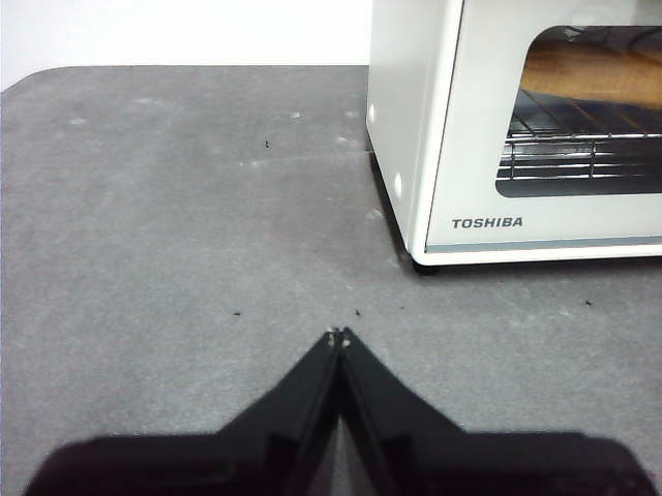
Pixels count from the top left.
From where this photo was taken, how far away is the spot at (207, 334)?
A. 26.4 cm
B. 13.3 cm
A. 26.4 cm
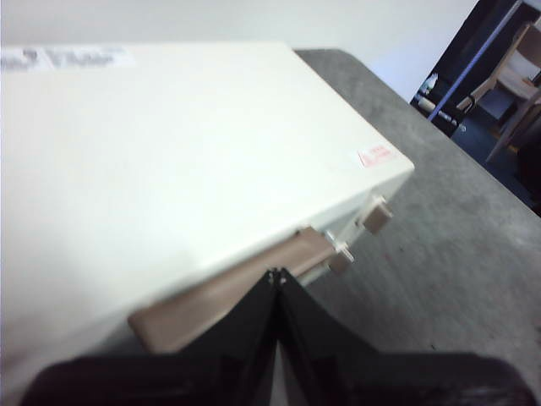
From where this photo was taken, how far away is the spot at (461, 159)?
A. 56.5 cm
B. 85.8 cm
B. 85.8 cm
